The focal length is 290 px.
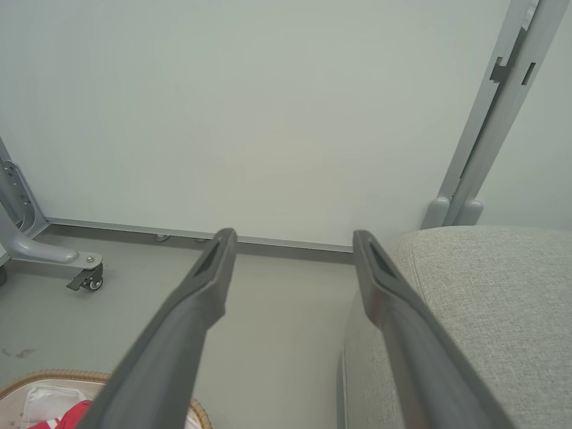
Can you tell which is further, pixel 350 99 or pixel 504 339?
pixel 350 99

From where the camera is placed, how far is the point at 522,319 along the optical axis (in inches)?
9.14

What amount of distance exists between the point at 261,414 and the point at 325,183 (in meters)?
0.43

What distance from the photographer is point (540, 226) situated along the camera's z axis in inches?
24.27

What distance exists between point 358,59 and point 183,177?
0.41 m

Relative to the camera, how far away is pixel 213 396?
49.1 centimetres

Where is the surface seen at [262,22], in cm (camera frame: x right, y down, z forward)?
(-3.7, -30.3, 45.3)

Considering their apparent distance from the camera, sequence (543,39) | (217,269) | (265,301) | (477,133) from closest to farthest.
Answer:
(217,269) → (543,39) → (477,133) → (265,301)

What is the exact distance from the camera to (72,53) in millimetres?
500

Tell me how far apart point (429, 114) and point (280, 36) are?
0.944 feet

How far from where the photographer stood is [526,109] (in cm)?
49.0

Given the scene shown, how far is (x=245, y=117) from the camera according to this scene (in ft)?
1.78

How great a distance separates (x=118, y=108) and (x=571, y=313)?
704 millimetres

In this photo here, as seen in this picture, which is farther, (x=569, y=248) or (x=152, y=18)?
(x=152, y=18)

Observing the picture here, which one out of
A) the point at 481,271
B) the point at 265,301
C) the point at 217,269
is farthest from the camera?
the point at 265,301

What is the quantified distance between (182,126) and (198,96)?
0.225 feet

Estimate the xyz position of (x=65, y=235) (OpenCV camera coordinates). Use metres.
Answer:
(-0.619, 0.058, 0.799)

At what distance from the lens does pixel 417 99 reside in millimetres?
500

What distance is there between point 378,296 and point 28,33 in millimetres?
712

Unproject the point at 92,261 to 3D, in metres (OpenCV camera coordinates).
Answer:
(-0.427, 0.103, 0.631)

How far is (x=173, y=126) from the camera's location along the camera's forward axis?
564 mm

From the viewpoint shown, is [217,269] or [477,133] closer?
[217,269]

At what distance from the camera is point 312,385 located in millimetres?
512
